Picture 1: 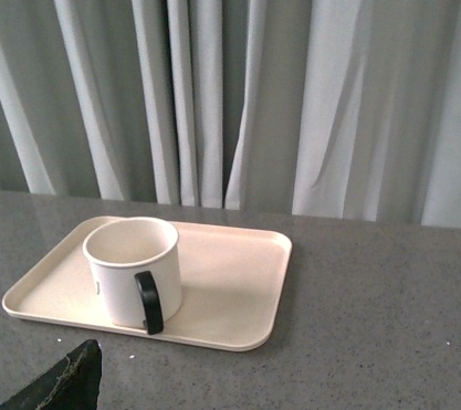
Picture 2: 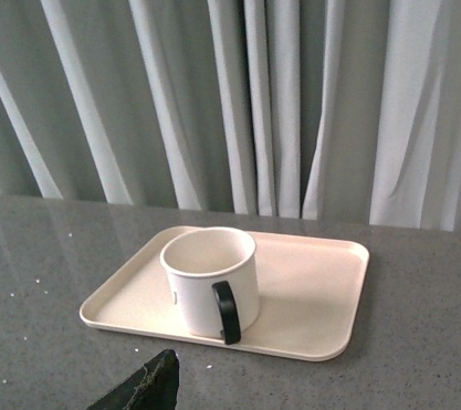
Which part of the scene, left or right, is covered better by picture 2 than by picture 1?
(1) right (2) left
2
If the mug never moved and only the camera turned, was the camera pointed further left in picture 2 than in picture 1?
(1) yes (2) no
1
